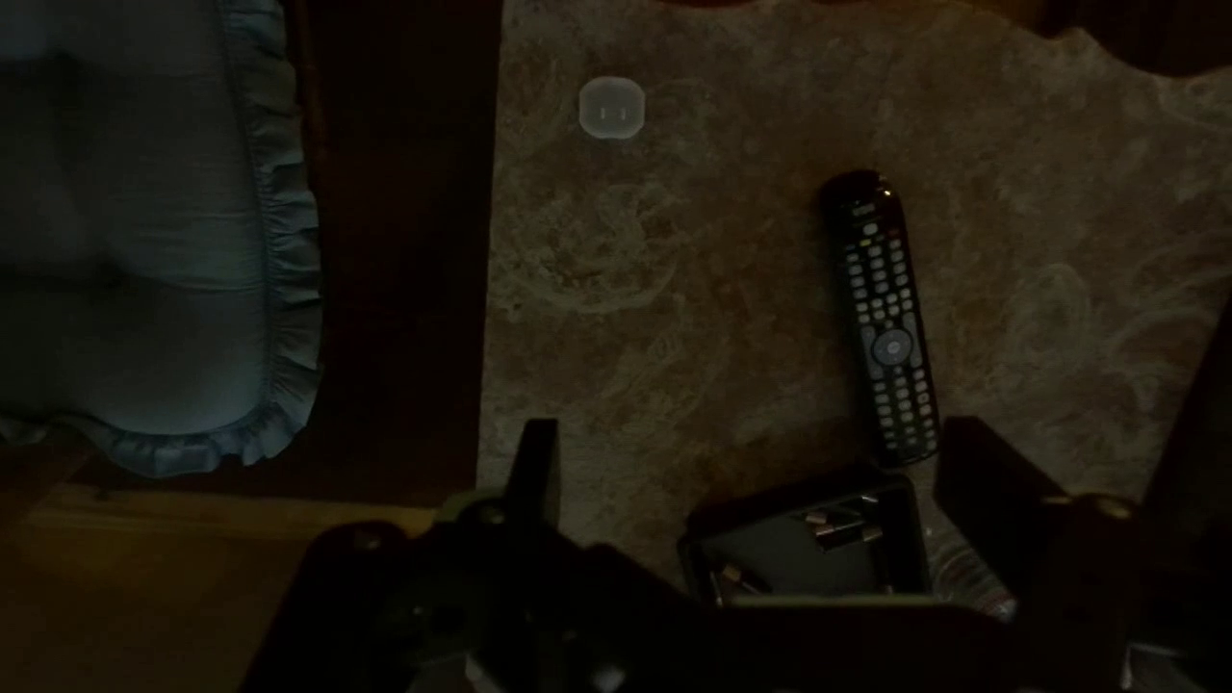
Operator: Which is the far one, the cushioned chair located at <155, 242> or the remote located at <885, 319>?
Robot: The cushioned chair
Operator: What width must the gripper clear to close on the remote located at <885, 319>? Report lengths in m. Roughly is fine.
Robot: Approx. 0.04 meters
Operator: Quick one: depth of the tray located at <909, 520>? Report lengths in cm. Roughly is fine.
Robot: Approx. 50 centimeters
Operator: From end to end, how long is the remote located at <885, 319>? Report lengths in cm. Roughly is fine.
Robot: Approx. 20 centimeters
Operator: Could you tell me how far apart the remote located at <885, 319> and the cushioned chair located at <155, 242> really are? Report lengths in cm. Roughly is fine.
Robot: Approx. 56 centimeters
